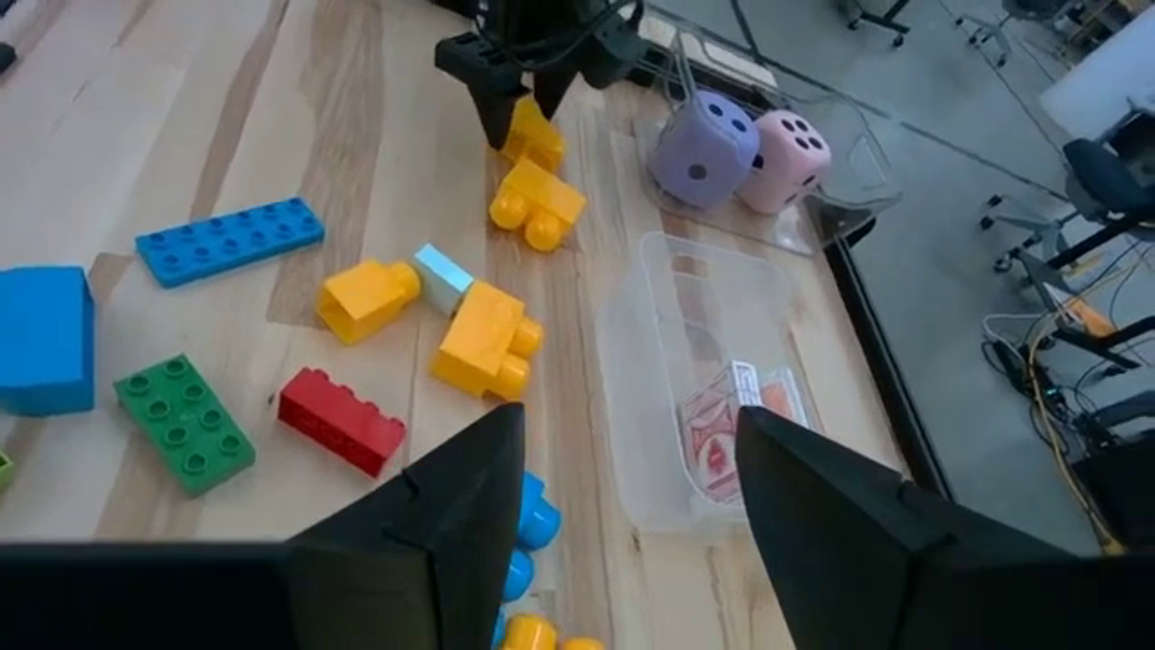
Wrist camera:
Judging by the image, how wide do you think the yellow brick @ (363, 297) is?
Best guess: 37 mm.
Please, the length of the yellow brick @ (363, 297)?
Somewhere around 62 mm.
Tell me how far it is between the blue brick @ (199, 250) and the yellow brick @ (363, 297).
roughly 95 mm
